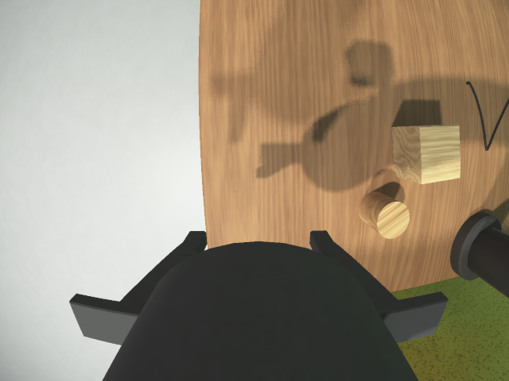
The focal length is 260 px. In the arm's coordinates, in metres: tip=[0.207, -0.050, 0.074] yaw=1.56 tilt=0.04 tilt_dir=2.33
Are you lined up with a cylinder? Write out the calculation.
Cylinder: pixel (384, 214)
Where the gripper would land: (255, 198)
Offset right in the image ~ 0.107 m
Offset up in the image ~ -0.005 m
Image right, in the arm's axes = (cos(yaw), sin(yaw)) = (cos(1.56), sin(1.56)) = (0.011, 1.000)
Image up, in the arm's axes = (-sin(yaw), cos(yaw)) = (-1.000, 0.011)
Move = offset right * image right + offset up * image up = 0.107 * (0.011, 1.000) + (-0.005) * (-1.000, 0.011) = (0.006, 0.107) m
New position = tip + move = (0.207, -0.050) + (0.006, 0.107) = (0.213, 0.057) m
Length of the move = sqrt(0.006**2 + 0.107**2) = 0.107 m
Lined up (within 0.02 m)? 0.107 >= 0.02, so no
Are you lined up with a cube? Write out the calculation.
Cube: pixel (426, 152)
Where the gripper would land: (255, 198)
Offset right in the image ~ 0.140 m
Offset up in the image ~ 0.049 m
Image right, in the arm's axes = (cos(yaw), sin(yaw)) = (cos(1.56), sin(1.56)) = (0.011, 1.000)
Image up, in the arm's axes = (-sin(yaw), cos(yaw)) = (-1.000, 0.011)
Move = offset right * image right + offset up * image up = 0.140 * (0.011, 1.000) + 0.049 * (-1.000, 0.011) = (-0.047, 0.141) m
New position = tip + move = (0.207, -0.050) + (-0.047, 0.141) = (0.160, 0.091) m
Length of the move = sqrt((-0.047)**2 + 0.141**2) = 0.149 m
Lined up (within 0.02 m)? 0.149 >= 0.02, so no
